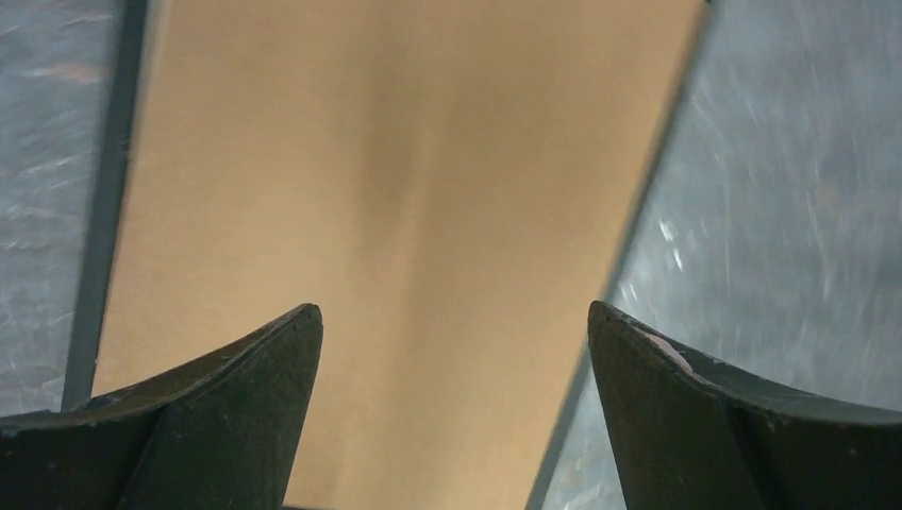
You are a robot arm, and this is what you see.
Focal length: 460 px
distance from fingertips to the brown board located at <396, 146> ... 17.7 cm
